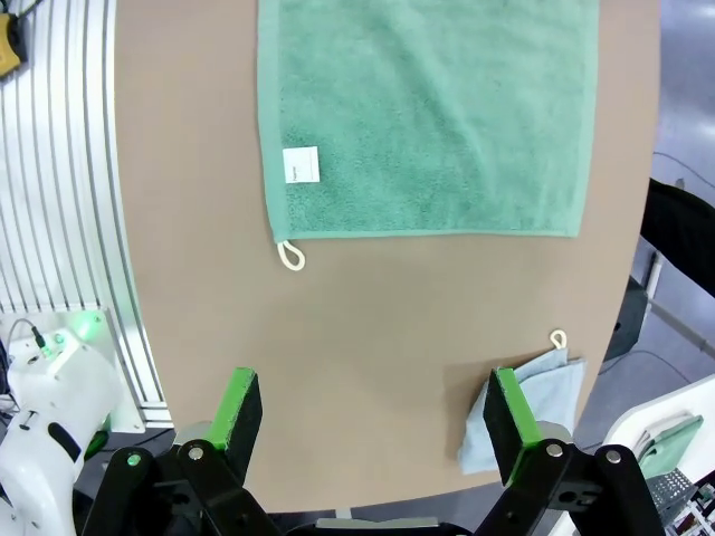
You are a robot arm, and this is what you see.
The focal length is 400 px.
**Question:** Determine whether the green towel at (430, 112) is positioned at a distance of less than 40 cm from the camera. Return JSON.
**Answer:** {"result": true}

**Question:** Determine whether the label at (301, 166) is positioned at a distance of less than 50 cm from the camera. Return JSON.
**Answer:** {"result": true}

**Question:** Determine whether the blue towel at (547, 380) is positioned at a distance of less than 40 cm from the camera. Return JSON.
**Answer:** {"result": false}

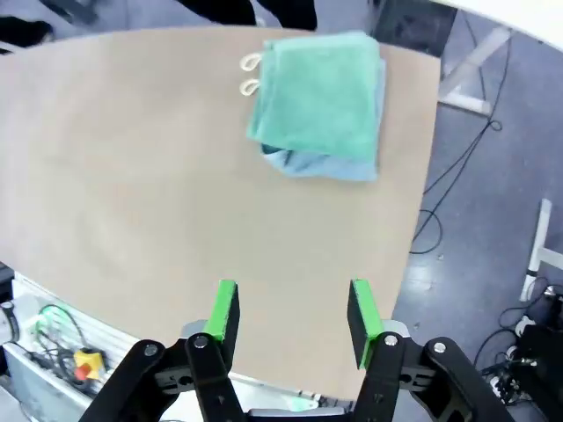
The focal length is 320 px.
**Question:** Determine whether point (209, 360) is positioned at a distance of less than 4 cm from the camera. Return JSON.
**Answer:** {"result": false}

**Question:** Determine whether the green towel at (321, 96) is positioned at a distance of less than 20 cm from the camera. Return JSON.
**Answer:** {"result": false}

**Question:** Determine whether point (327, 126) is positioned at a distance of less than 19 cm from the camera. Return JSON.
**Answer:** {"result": false}

